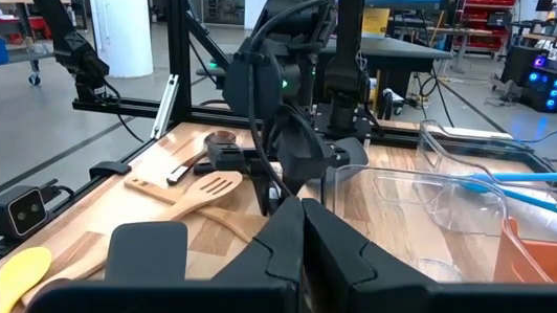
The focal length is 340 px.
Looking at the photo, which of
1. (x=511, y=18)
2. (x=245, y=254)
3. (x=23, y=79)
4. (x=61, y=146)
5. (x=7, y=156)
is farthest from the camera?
(x=511, y=18)

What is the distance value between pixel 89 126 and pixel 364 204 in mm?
3017

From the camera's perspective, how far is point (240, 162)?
40.1 cm

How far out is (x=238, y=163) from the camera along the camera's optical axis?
40.1cm

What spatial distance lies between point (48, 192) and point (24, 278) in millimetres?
133

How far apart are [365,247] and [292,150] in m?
0.303

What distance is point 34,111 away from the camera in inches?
123.84

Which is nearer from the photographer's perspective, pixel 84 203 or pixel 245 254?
pixel 245 254

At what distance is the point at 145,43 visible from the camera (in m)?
4.060

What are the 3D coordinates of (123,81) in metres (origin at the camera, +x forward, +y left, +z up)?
(3.987, 1.849, 0.896)

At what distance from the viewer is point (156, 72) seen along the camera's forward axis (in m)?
4.394

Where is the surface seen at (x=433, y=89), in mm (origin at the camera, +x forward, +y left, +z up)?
(4532, -2046, 885)

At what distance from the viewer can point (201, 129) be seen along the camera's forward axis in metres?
0.744

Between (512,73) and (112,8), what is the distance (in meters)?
5.067

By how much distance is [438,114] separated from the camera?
3.802 meters

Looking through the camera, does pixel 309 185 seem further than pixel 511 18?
No

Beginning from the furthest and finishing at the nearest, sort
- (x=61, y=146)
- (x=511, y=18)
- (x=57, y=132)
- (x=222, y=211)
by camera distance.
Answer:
(x=511, y=18), (x=57, y=132), (x=61, y=146), (x=222, y=211)

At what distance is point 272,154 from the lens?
40.9 cm

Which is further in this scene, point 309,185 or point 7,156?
point 7,156

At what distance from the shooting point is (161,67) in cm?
455.2

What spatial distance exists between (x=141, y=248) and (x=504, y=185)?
53.6 cm

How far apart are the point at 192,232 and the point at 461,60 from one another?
620.3 cm

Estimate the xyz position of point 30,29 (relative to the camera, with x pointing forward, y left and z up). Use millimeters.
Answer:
(3531, 2644, 1353)
